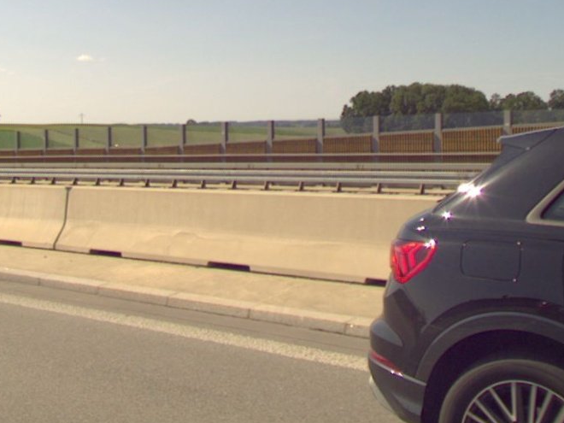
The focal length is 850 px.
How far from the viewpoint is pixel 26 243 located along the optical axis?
445 inches

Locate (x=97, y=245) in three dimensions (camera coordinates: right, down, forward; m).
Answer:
(-2.28, 0.40, 10.43)

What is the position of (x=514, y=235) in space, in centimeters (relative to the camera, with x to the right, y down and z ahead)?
(104, 10, 393)

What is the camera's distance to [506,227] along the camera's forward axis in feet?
12.8

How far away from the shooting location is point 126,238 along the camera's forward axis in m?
10.2

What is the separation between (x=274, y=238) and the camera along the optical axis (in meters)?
3.77

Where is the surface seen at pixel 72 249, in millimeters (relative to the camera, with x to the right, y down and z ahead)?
(-2652, 464, 10631)

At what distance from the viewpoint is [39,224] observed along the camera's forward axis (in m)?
11.3

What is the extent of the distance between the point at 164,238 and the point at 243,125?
17.0 ft

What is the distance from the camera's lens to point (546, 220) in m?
3.98

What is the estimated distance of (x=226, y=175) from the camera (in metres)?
26.8

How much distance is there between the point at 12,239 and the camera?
1143cm

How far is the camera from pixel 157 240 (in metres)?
9.88
